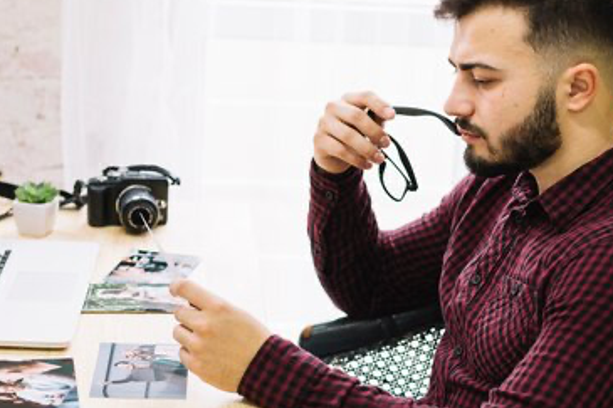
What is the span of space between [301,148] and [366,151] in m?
0.98

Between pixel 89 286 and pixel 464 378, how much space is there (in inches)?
23.3

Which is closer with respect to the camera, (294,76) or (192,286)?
(192,286)

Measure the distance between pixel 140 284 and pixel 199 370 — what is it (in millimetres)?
415

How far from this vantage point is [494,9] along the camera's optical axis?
1.45 metres

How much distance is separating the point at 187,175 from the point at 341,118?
3.19 ft

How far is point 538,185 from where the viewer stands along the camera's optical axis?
5.07 feet

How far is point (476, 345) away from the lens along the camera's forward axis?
4.90 ft

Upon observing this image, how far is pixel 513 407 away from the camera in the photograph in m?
1.26

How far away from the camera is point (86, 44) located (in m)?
2.49

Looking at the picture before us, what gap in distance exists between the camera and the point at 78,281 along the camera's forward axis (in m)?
1.73

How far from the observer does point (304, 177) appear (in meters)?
2.68

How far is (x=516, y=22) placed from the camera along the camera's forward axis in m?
1.44

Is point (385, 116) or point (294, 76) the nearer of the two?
point (385, 116)

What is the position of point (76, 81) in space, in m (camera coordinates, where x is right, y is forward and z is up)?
(-0.51, 2.49, 0.27)

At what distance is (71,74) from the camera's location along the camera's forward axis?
249 cm

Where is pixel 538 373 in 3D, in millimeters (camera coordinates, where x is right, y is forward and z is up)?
(258, 1258, -189)

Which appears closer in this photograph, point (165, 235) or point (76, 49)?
point (165, 235)

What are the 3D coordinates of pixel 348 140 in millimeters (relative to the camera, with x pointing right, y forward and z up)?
(62, 1661, 95)

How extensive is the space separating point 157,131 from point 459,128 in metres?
1.16

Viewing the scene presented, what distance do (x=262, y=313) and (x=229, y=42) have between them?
44.1 inches

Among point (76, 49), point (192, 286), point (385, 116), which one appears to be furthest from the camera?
point (76, 49)

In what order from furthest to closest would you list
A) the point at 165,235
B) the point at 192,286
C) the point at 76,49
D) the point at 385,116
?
the point at 76,49 → the point at 165,235 → the point at 385,116 → the point at 192,286
